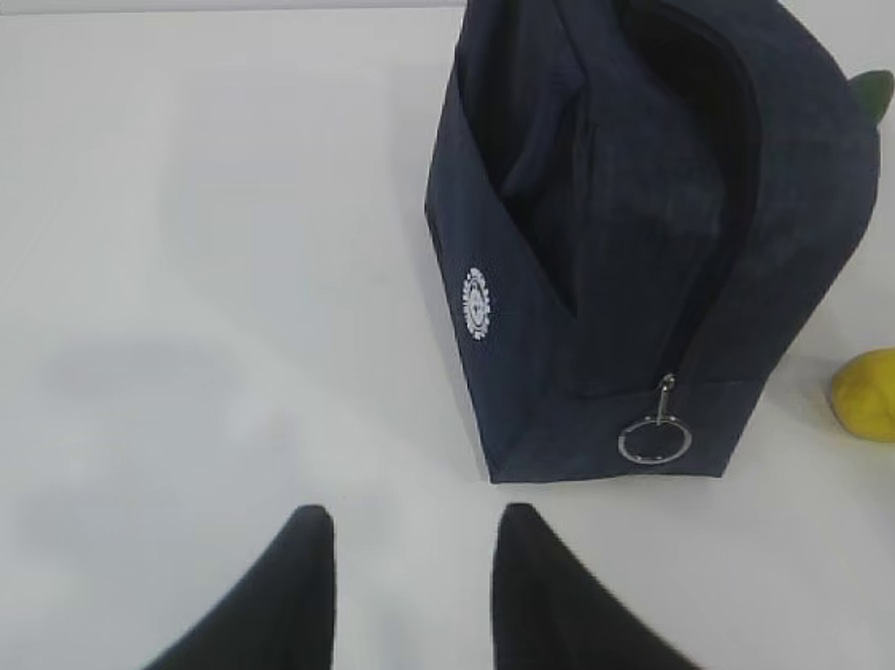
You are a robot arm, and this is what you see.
Prompt: From the fingertips, how far forward (along the gripper axis) is the navy fabric lunch bag at pixel (638, 238) in mm? A rough figure will do.
Response: 159

Prompt: Relative to the TCP, is the navy fabric lunch bag at pixel (638, 238) off to the right? (yes/no)
Response: yes

Prompt: In the eye-in-hand camera, how far vertically is the navy fabric lunch bag at pixel (638, 238) from the gripper's approach line in mm? A rough figure will do.
Response: 15 up

